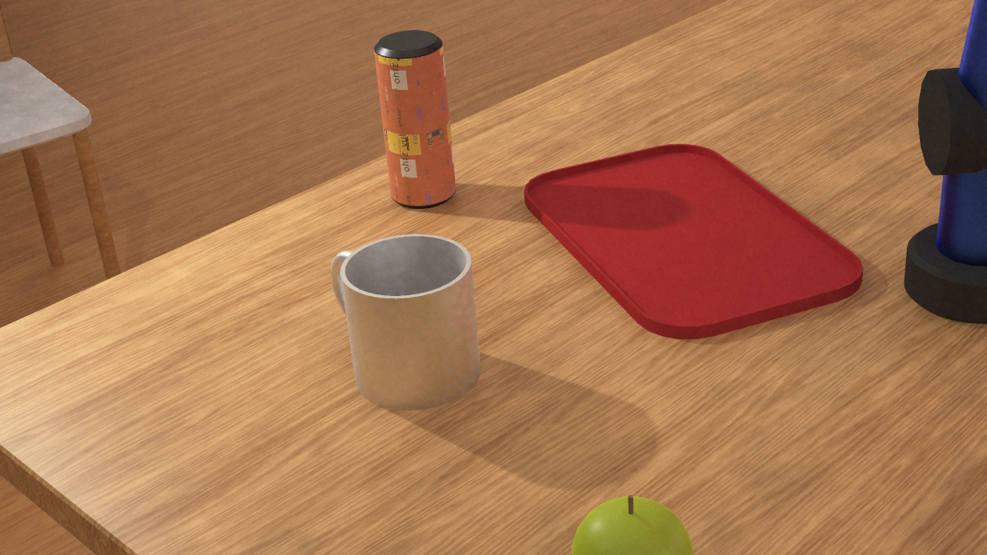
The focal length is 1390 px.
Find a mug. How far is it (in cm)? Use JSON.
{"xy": [412, 330], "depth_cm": 84.4}
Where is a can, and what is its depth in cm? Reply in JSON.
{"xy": [416, 118], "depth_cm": 107.4}
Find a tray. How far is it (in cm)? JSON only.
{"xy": [691, 240], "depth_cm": 103.4}
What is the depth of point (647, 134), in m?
1.213
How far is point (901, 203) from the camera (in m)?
1.069
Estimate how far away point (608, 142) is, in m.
1.203
